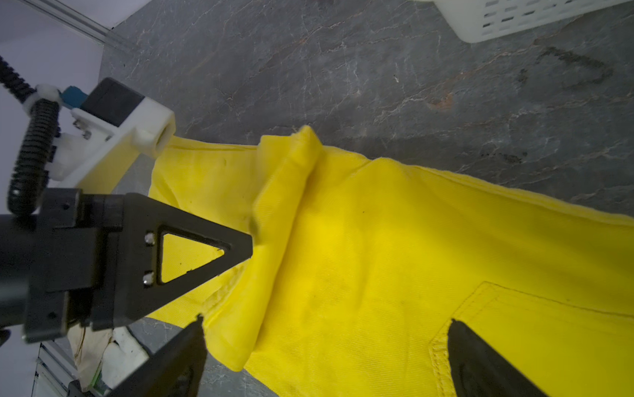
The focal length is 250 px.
A straight line from the point at [584, 307] to the back pocket at [561, 344] would be 2.4 centimeters long.
The camera is separated from the point at [584, 307] by 14.1 centimeters.
Measured point to point, the point at [600, 358] and the point at [606, 240] are 6.1 centimeters apart.
